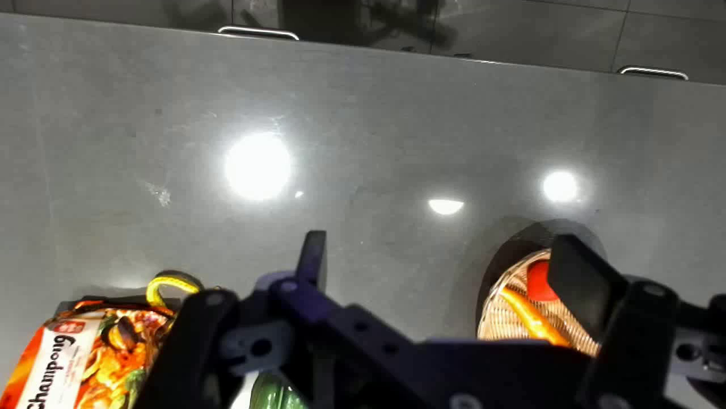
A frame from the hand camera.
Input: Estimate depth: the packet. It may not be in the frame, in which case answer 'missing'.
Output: 43.2 centimeters.
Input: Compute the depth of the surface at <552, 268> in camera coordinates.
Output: 15.9 centimeters.
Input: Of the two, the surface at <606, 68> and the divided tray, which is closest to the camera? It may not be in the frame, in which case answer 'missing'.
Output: missing
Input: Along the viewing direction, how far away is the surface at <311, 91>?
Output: 42.4 centimeters.
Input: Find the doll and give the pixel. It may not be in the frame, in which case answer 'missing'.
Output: missing
